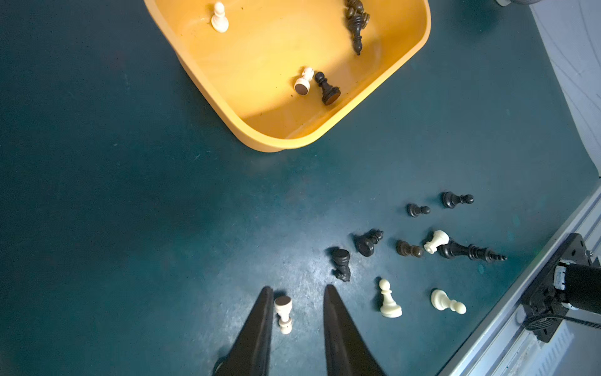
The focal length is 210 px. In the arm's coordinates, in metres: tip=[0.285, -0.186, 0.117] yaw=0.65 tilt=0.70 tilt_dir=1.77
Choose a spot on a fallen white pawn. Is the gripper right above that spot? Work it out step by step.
Fallen white pawn: at (282, 309)
Where the gripper would land: (258, 260)
Error right in the image ~ 0.021 m
Error up in the image ~ -0.039 m
Image right, in the arm's axes = (cos(yaw), sin(yaw)) = (cos(0.65), sin(0.65)) = (0.796, 0.605)
Image up, in the arm's axes = (-sin(yaw), cos(yaw)) = (-0.605, 0.796)
Move = error right * image right + error up * image up = 0.021 * (0.796, 0.605) + (-0.039) * (-0.605, 0.796) = (0.040, -0.018) m
Goal = tip + move = (0.285, -0.186) + (0.040, -0.018) = (0.325, -0.204) m
Distance to move = sqrt(0.040**2 + (-0.018)**2) = 0.044 m
Lined up (within 0.02 m)? 0.044 >= 0.02, so no
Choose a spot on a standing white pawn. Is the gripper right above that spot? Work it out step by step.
Standing white pawn: at (219, 18)
Where the gripper would land: (258, 260)
Error right in the image ~ -0.043 m
Error up in the image ~ 0.208 m
Image right, in the arm's axes = (cos(yaw), sin(yaw)) = (cos(0.65), sin(0.65)) = (0.796, 0.605)
Image up, in the arm's axes = (-sin(yaw), cos(yaw)) = (-0.605, 0.796)
Move = error right * image right + error up * image up = -0.043 * (0.796, 0.605) + 0.208 * (-0.605, 0.796) = (-0.160, 0.140) m
Goal = tip + move = (0.285, -0.186) + (-0.160, 0.140) = (0.125, -0.046) m
Distance to move = sqrt((-0.160)**2 + 0.140**2) = 0.213 m
Lined up (within 0.02 m)? 0.213 >= 0.02, so no
